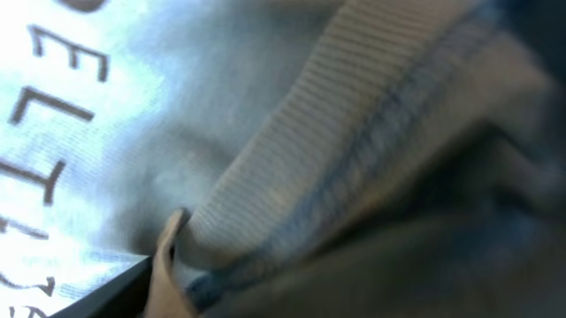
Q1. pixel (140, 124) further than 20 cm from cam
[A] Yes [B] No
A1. B

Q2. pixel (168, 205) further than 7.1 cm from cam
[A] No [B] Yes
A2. B

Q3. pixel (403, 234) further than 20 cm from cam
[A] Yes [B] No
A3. B

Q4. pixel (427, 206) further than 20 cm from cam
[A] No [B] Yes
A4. A

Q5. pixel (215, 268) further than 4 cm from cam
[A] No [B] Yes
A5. B

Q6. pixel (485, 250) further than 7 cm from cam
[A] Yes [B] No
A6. A

